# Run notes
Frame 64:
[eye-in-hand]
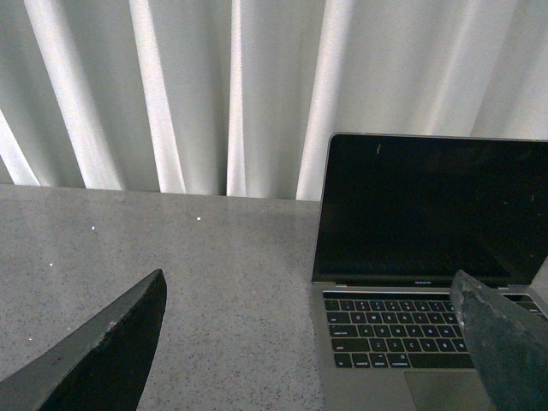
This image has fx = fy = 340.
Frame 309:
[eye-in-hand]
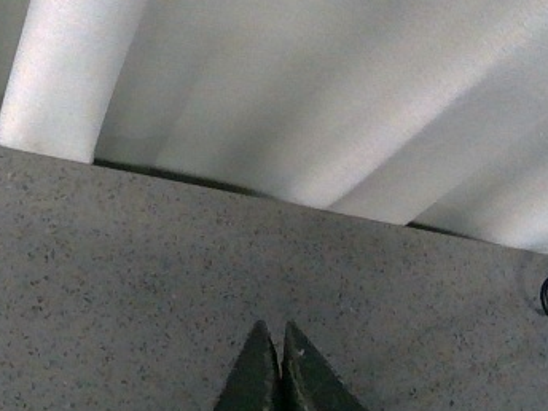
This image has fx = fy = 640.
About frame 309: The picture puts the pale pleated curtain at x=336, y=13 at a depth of 33.1 cm.
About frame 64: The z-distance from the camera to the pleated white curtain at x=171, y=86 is 51.4 cm.
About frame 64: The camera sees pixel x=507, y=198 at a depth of 38.4 cm.
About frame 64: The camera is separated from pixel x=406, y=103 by 57.5 cm.
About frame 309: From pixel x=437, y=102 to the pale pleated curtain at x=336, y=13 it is 6.9 cm.
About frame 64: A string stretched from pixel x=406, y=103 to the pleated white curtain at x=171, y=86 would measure 38.3 cm.
